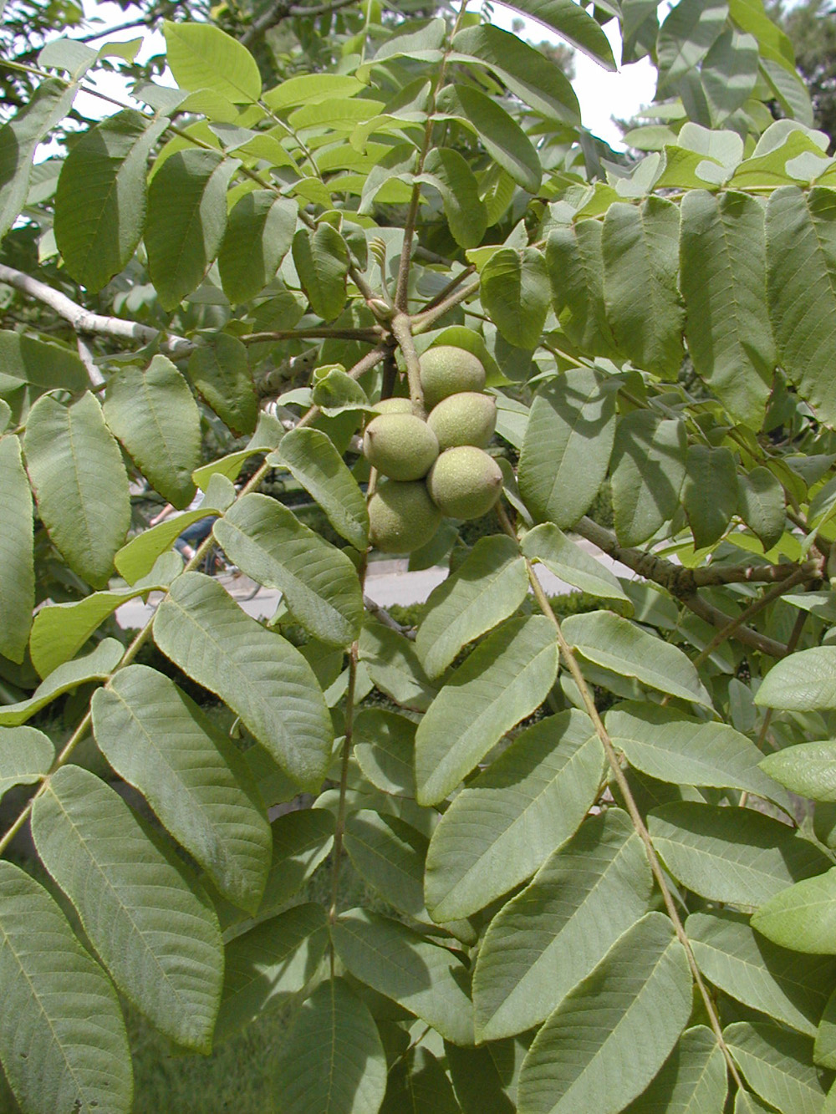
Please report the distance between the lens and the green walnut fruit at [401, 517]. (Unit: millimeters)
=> About 642 millimeters.
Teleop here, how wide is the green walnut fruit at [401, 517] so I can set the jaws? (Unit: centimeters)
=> About 4.1 centimeters.
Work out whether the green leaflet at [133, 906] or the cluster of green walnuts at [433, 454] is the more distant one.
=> The cluster of green walnuts.
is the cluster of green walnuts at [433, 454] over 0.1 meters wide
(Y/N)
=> N.
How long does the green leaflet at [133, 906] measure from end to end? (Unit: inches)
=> About 5.3 inches.
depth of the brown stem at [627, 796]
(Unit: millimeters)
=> About 539 millimeters.
